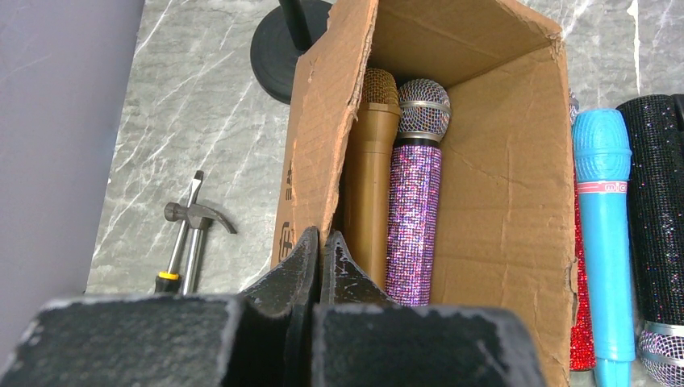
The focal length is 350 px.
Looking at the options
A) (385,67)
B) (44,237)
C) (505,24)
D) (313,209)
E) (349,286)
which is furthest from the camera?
(44,237)

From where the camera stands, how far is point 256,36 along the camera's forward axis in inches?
13.73

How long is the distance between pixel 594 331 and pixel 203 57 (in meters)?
0.43

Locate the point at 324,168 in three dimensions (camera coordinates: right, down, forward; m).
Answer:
(-0.007, -0.011, 0.146)

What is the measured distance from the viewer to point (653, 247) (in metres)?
0.28

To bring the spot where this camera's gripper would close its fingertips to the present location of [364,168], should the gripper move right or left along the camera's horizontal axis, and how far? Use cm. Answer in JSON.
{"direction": "right", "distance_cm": 2.3}

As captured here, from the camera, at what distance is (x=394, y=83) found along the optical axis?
26.6cm

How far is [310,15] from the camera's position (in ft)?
1.13

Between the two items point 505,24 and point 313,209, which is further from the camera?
point 505,24

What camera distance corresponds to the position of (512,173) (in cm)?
23.6

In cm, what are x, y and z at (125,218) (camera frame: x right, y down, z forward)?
(-21.1, 2.2, 33.8)

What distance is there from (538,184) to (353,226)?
0.12m

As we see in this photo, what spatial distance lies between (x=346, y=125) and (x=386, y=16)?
0.11 m

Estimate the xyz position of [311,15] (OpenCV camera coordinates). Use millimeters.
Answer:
(-29, -179, 345)

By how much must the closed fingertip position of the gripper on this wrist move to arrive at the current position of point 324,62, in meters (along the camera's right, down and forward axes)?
(-0.003, -0.091, 0.042)

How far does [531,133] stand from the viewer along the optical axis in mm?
227

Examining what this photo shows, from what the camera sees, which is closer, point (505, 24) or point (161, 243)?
point (505, 24)

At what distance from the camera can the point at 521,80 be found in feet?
0.78

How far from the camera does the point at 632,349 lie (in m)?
0.27

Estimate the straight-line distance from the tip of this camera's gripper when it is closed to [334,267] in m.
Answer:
0.05

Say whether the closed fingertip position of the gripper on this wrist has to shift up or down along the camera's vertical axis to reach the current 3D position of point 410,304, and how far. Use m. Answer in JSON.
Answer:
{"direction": "down", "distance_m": 0.065}

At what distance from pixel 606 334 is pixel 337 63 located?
29.1 centimetres

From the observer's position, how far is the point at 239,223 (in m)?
0.33

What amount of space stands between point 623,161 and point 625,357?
0.504 feet

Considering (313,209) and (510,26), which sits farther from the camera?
(510,26)

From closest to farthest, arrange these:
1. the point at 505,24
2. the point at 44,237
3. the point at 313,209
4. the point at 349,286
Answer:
the point at 349,286 → the point at 313,209 → the point at 505,24 → the point at 44,237

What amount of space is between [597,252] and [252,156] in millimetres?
311
